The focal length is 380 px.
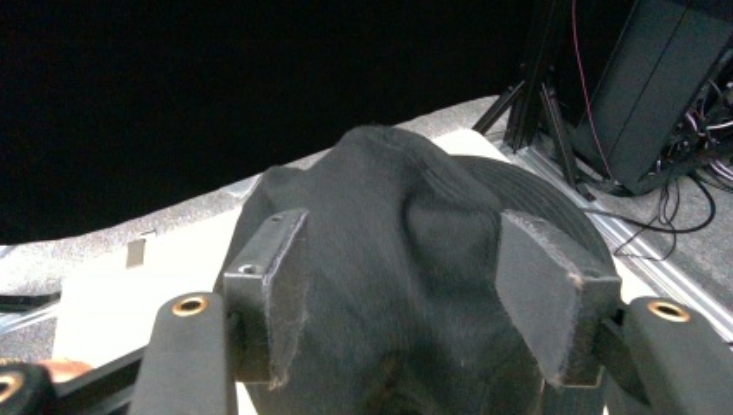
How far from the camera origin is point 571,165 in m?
1.379

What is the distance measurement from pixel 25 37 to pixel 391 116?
3.183 feet

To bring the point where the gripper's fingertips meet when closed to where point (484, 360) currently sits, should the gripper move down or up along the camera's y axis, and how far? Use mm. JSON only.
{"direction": "down", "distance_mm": 49}

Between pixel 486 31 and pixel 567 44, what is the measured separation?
0.302 metres

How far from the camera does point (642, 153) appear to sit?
1203 millimetres

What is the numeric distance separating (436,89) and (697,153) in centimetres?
94.6

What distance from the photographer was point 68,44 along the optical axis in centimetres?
81.3

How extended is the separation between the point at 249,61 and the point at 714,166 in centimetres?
165.2

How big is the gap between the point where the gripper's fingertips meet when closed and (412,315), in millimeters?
42

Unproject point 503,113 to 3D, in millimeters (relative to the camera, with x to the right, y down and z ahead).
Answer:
(568, -386, 1542)

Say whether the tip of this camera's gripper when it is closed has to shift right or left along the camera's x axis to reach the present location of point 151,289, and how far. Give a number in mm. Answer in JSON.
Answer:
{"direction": "left", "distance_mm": 265}

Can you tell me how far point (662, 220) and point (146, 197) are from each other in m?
1.668

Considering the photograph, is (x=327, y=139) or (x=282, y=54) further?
(x=327, y=139)

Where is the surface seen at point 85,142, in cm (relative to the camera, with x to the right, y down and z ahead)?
(-71.8, -16.5, 95.5)

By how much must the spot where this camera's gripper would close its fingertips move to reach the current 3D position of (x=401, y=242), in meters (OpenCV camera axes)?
(0.006, 0.008, 0.039)

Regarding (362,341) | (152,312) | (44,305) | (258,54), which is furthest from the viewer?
(44,305)

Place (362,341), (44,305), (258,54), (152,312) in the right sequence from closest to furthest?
(362,341), (152,312), (258,54), (44,305)

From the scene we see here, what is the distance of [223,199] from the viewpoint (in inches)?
48.66

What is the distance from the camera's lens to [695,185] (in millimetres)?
1346

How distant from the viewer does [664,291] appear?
1.089 metres

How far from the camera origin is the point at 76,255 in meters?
1.265

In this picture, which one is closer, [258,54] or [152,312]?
[152,312]

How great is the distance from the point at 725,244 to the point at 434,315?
152.6 centimetres

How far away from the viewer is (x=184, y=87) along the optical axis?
96.9 centimetres

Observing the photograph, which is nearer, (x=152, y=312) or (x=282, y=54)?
(x=152, y=312)

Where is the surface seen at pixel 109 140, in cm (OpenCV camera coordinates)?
(-67.0, -17.3, 97.6)

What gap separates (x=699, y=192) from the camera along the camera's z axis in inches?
52.16
